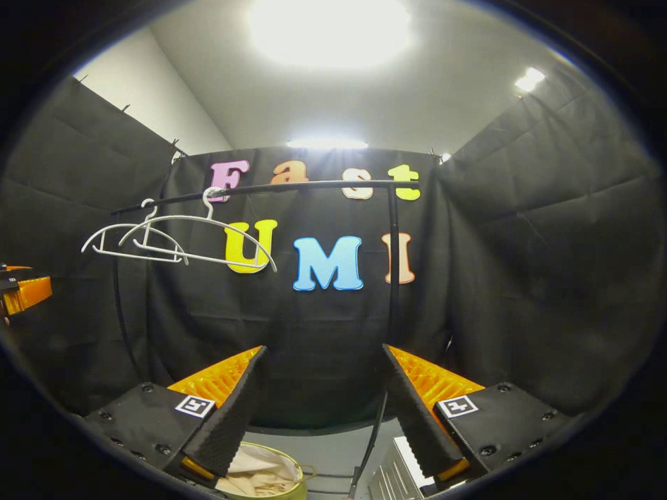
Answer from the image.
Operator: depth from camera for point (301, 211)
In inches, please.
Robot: 46.3 in
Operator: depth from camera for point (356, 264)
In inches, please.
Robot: 43.4 in
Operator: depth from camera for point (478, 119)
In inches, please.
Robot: 69.3 in
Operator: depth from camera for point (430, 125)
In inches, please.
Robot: 81.6 in
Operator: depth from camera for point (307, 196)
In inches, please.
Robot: 47.2 in
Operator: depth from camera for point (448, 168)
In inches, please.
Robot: 42.9 in
